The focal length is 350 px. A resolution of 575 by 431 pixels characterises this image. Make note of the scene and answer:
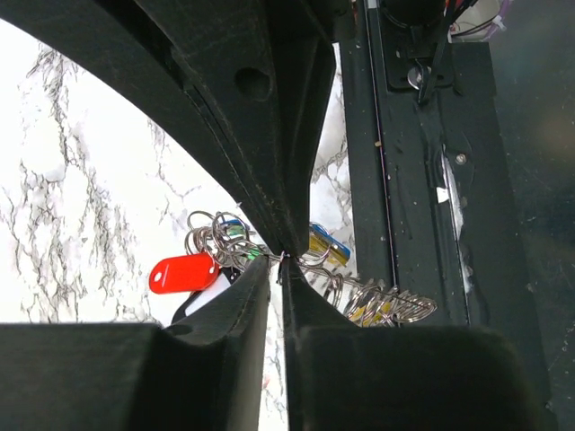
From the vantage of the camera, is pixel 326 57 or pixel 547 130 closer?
pixel 326 57

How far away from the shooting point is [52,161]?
37.9 centimetres

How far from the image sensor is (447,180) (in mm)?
356

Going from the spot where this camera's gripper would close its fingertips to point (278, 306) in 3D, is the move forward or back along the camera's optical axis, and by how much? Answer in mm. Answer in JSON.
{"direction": "back", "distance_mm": 58}

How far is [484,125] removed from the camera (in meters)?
0.37

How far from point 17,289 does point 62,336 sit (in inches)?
16.09

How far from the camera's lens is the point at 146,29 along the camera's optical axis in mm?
71

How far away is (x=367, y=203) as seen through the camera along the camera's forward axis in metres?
0.36

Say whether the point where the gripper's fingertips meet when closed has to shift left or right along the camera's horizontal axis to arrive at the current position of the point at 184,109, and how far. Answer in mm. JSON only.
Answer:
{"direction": "left", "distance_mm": 21}

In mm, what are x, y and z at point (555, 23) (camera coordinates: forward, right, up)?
(388, 295, 218)

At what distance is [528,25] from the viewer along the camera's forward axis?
38.9 centimetres

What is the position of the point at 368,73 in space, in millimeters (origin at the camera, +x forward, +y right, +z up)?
(391, 88, 163)

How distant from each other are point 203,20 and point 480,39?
0.43 meters

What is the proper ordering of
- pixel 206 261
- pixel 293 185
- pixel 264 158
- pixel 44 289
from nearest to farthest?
1. pixel 264 158
2. pixel 293 185
3. pixel 206 261
4. pixel 44 289

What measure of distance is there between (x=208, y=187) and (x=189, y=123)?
0.911 feet

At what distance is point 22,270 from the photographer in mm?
354

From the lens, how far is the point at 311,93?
0.416 ft

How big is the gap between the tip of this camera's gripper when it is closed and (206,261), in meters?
0.06

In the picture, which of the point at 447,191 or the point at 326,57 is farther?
the point at 447,191

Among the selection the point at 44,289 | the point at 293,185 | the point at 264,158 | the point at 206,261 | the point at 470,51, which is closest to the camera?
the point at 264,158

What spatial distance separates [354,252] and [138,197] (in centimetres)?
22.9

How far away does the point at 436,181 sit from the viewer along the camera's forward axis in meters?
0.36

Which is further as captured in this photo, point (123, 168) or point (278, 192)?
point (123, 168)

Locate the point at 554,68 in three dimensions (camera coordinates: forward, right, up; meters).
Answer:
(0.377, 0.286, 0.163)

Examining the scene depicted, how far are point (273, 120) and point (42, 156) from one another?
39.6 centimetres

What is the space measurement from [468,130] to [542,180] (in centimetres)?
8.7

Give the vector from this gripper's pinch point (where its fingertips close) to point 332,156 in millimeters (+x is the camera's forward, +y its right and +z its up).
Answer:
(219, 51, 85)
